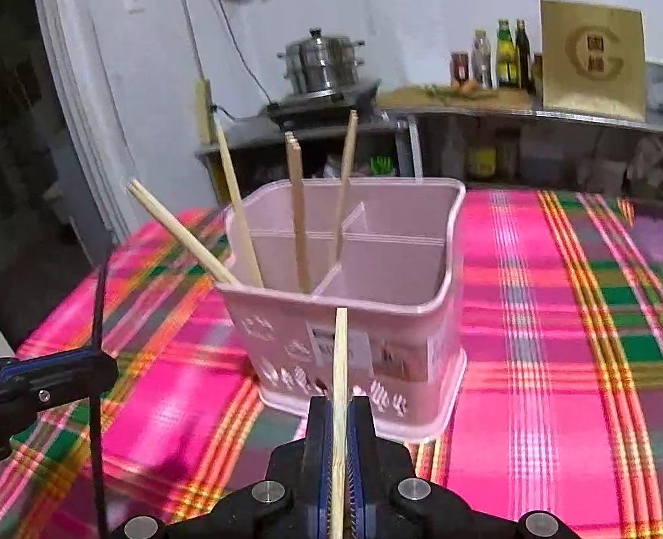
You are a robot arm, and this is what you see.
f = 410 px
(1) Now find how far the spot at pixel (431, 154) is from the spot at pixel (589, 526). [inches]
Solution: Somewhere around 48.2in.
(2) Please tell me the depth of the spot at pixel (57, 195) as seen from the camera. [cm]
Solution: Approximately 212.5cm.
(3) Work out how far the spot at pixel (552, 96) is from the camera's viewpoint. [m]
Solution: It's about 0.914m away.
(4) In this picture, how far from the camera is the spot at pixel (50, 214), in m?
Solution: Roughly 2.562m from the viewpoint.
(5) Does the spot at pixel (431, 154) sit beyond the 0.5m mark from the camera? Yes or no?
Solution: Yes.
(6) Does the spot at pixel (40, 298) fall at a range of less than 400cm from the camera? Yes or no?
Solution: Yes.
